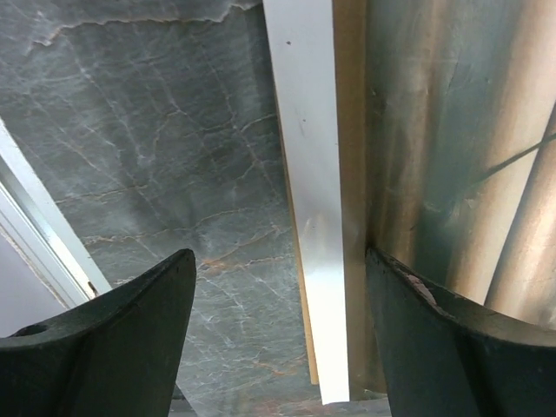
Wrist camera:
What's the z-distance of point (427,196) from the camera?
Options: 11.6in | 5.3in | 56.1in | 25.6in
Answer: 5.3in
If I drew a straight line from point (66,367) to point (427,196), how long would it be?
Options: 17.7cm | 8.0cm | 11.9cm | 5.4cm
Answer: 11.9cm
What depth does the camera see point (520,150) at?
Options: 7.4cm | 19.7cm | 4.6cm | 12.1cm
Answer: 12.1cm
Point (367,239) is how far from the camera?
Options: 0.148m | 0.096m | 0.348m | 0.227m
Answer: 0.148m
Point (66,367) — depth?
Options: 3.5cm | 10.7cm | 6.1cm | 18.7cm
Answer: 6.1cm
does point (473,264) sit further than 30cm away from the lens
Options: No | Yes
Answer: No
